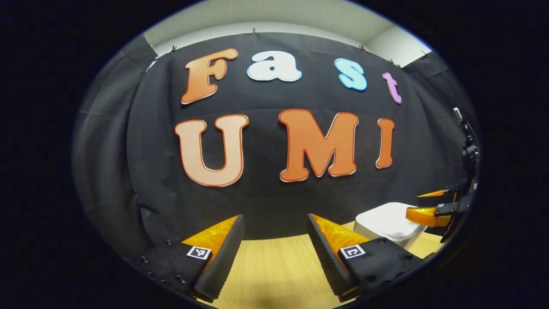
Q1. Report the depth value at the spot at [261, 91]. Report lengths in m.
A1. 0.515 metres

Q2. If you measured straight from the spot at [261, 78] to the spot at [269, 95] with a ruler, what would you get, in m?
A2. 0.100 metres

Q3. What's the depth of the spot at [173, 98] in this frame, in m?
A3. 0.456 metres

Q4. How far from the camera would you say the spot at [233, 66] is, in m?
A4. 0.487 metres

